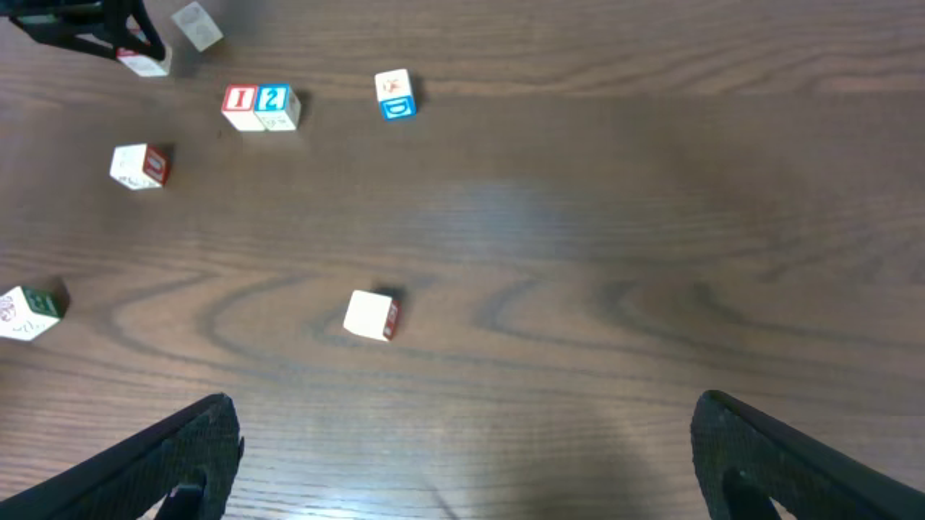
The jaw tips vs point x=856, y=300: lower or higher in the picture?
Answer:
lower
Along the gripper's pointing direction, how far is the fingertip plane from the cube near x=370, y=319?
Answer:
9.0 inches
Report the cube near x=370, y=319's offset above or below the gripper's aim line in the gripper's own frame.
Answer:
down 4.6 inches
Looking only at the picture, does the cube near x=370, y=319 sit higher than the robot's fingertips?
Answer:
yes
